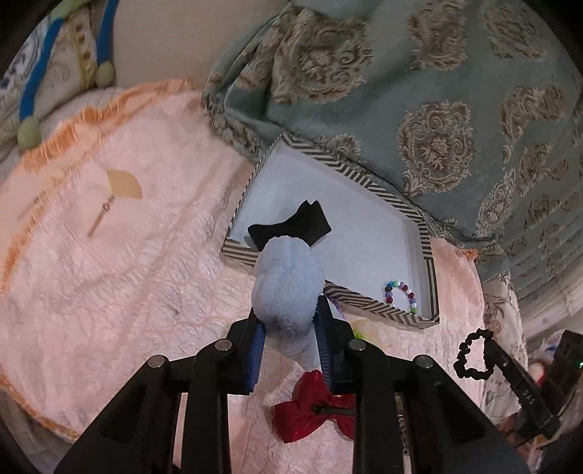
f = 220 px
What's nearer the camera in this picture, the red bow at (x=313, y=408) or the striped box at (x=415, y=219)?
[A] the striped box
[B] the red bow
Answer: B
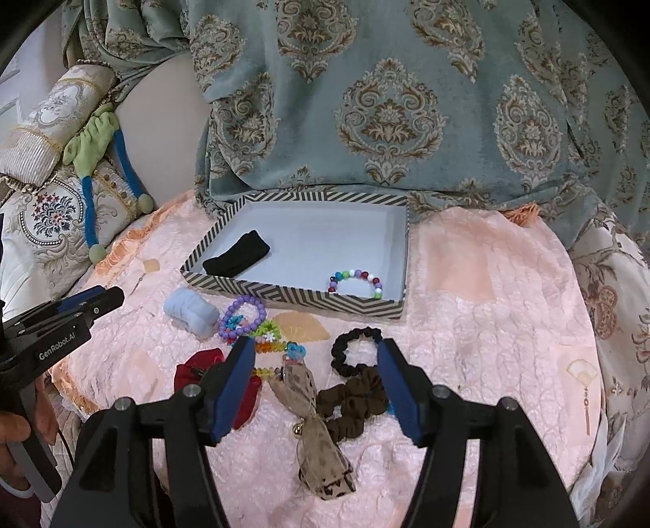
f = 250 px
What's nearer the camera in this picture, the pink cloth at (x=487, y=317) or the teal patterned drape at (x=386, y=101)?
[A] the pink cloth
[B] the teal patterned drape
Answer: A
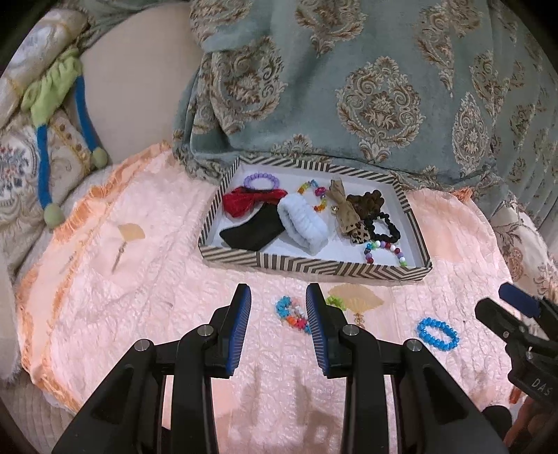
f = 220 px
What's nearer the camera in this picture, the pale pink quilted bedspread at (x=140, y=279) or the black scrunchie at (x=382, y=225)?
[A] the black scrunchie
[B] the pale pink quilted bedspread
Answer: B
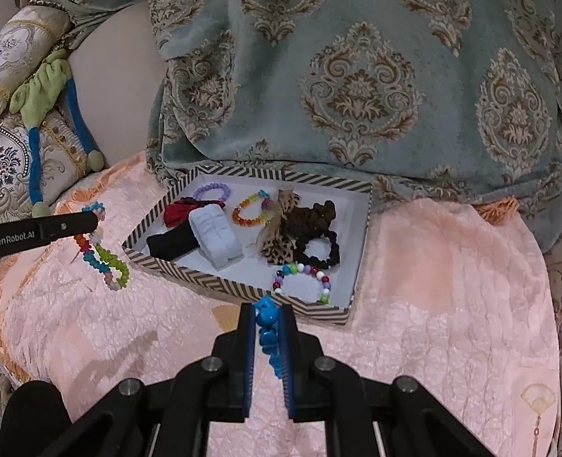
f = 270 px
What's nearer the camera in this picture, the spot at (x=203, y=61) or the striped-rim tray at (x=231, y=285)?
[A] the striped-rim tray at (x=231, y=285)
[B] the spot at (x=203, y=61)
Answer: A
